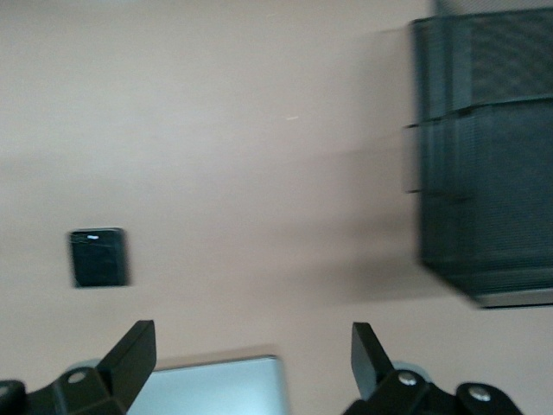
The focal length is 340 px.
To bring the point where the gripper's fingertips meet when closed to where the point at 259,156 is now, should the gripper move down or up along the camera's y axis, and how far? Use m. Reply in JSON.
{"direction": "up", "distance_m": 0.131}

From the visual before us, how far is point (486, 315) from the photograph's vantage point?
0.482 metres

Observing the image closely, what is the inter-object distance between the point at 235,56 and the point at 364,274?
1.136 ft

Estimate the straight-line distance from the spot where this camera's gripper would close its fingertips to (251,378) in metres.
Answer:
0.376

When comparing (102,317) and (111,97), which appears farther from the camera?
(102,317)

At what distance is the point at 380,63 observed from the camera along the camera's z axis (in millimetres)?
441

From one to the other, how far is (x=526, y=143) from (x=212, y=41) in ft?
1.448

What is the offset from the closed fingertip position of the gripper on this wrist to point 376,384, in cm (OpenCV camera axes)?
(4.4, 0.0, -5.0)

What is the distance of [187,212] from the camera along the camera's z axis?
0.464 m

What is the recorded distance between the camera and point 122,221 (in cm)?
46.6

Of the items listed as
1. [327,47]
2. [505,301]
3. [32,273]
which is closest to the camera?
[505,301]

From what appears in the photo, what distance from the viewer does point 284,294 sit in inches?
18.84

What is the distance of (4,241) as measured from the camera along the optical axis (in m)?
0.468

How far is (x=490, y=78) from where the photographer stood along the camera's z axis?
0.442m

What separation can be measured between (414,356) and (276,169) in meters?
0.341

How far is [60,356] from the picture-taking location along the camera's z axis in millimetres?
489

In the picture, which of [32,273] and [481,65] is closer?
[481,65]

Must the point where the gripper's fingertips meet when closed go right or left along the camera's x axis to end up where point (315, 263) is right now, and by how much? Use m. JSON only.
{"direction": "right", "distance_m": 0.063}

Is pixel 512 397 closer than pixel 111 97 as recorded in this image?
No

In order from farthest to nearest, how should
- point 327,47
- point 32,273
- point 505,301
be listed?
point 32,273
point 327,47
point 505,301

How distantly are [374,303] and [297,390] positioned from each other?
17.4 cm

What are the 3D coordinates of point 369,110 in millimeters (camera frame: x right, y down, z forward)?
(122, -133, 448)

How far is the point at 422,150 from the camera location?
453mm

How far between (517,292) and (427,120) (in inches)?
9.25

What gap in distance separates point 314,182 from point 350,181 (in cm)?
4.9

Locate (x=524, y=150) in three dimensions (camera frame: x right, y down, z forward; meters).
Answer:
(0.333, -0.080, 0.448)

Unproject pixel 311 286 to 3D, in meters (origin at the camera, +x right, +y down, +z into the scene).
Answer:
(0.047, 0.111, 0.477)
